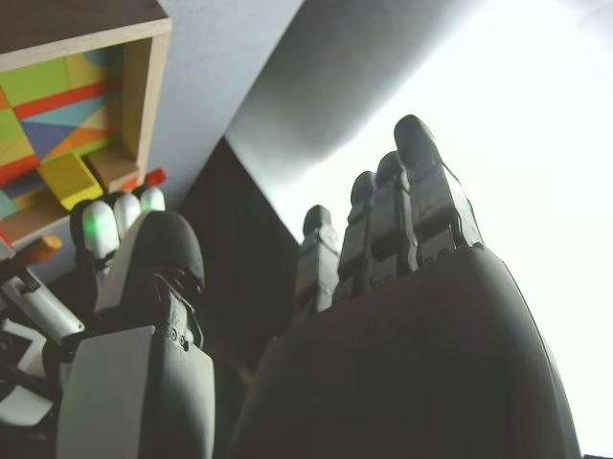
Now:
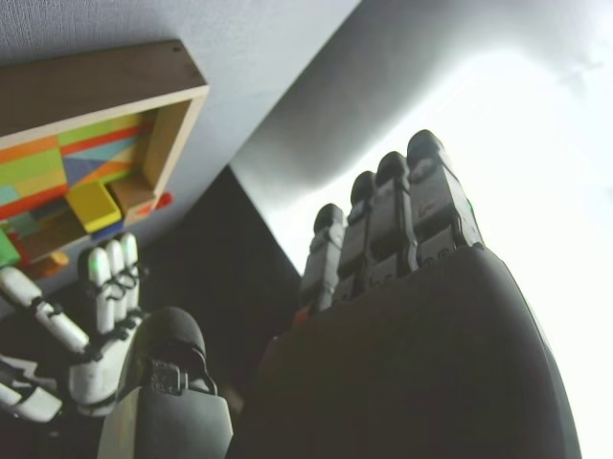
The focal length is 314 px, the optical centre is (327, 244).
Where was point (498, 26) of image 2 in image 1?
out of view
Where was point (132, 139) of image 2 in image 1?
[100, 99]
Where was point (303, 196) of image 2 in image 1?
[307, 170]
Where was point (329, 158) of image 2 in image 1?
[331, 126]
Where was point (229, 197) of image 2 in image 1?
[229, 174]
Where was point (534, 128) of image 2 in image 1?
[560, 78]
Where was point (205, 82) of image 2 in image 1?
[166, 15]
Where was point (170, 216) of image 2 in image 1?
[167, 197]
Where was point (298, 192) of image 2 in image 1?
[300, 165]
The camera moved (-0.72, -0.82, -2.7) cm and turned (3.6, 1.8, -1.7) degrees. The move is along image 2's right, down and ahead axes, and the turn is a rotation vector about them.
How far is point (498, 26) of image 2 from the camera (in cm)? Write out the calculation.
Match in image 1: out of view, so can't triangulate
Depth by eye ≈ 33.1 cm
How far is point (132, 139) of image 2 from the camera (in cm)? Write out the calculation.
Match in image 1: (100, 99)
Lens distortion: small
Corrected for the turn = (100, 99) rotated by (-3.6, -1.8, 1.7) degrees = (95, 113)
Parallax in x = 95 - 132 = -37 px
Pixels from centre = 95 - 327 = -232 px
Depth = (focal length × move right - pixels from centre × move ahead) / parallax = (314 × (-0.72) - (-232) × (-2.7)) / (-37) = (-226.08 - 626.4) / (-37) = -852.48 / (-37) = 23.0 cm
